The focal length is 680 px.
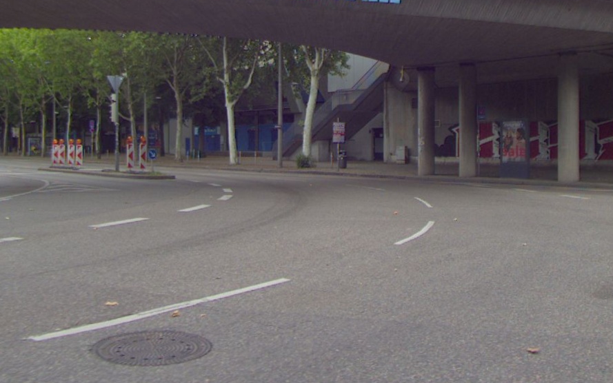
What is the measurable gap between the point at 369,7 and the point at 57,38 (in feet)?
131

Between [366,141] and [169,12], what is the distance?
35.2 meters

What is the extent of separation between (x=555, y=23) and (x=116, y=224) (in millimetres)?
18072

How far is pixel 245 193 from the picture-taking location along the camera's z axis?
17508 mm

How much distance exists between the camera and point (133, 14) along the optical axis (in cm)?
2219

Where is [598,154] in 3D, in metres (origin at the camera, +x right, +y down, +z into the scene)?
(15.39, -1.90, 36.10)

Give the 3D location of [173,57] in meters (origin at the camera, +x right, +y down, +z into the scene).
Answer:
(-10.58, -10.19, 52.89)

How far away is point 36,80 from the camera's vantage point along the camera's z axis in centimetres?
7766

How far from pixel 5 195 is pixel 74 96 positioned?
6444 centimetres

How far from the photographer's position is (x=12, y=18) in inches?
878

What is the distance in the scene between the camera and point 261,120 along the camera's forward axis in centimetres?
6701

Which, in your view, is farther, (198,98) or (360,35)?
(198,98)

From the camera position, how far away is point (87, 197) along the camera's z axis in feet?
53.0

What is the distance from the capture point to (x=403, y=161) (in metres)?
42.1

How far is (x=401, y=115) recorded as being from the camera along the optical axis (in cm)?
4622

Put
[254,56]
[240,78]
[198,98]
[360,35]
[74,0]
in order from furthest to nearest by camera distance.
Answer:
1. [198,98]
2. [254,56]
3. [240,78]
4. [360,35]
5. [74,0]

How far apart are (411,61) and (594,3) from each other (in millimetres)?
11593

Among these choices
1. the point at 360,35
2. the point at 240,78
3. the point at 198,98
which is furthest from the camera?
the point at 198,98

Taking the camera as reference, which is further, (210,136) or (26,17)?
(210,136)

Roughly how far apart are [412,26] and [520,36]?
472cm

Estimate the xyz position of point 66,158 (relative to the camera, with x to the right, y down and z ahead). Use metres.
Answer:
(-13.04, -1.71, 36.49)

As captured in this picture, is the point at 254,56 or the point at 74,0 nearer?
the point at 74,0

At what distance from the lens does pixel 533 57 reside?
31985 millimetres
